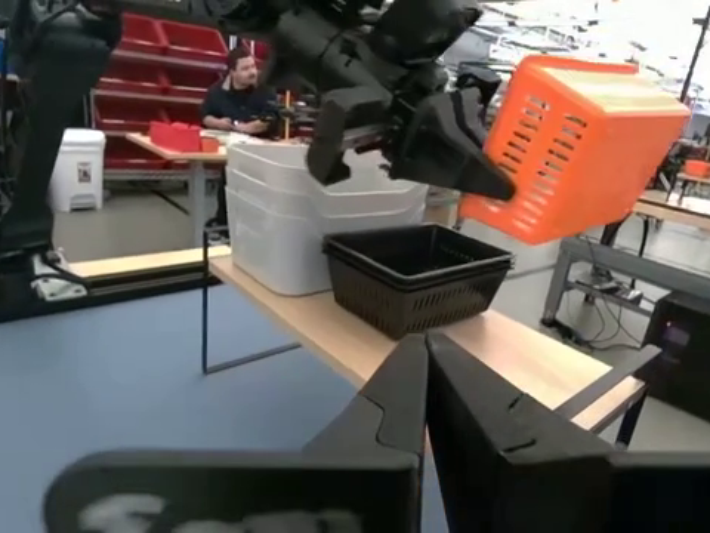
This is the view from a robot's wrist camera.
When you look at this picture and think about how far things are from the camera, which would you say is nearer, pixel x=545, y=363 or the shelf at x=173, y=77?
pixel x=545, y=363
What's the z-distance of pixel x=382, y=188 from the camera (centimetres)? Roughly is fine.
54 cm
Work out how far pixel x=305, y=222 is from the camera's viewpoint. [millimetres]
429 mm
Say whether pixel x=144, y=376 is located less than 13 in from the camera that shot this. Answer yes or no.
no
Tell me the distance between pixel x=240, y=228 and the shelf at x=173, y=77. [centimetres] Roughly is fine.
370 cm
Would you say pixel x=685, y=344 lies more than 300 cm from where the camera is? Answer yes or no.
no
